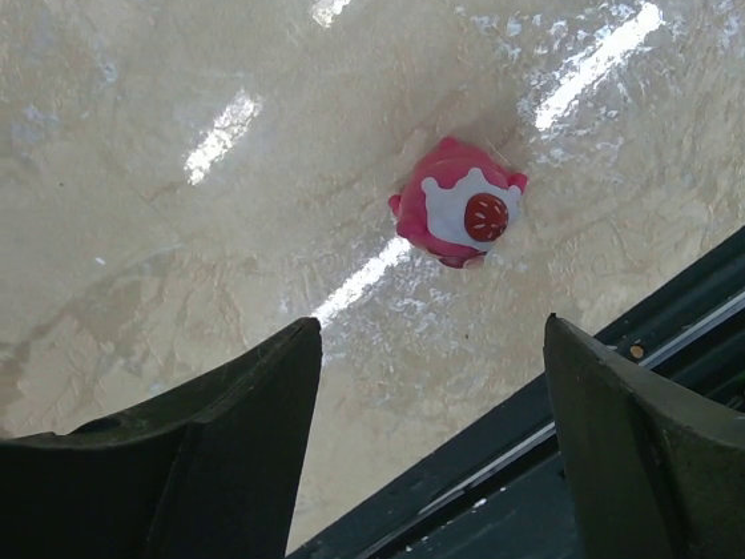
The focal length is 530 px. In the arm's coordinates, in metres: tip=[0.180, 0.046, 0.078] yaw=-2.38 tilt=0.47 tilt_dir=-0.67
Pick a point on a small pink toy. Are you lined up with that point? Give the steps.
Small pink toy: pixel (459, 202)
Going straight down, the gripper lands at: (445, 241)
Error right in the image: about 0.007 m
Error up in the image: about 0.035 m
Image right, in the arm's axes = (cos(yaw), sin(yaw)) = (cos(-2.38), sin(-2.38)) = (-0.724, -0.690)
Image up, in the arm's axes = (-sin(yaw), cos(yaw)) = (0.690, -0.724)
Move = error right * image right + error up * image up = 0.007 * (-0.724, -0.690) + 0.035 * (0.690, -0.724) = (0.019, -0.030) m
New position = tip + move = (0.180, 0.046) + (0.019, -0.030) = (0.199, 0.016) m
Distance to move = sqrt(0.019^2 + (-0.030)^2) = 0.036 m
Lined up (within 0.02 m)? 0.036 >= 0.02, so no
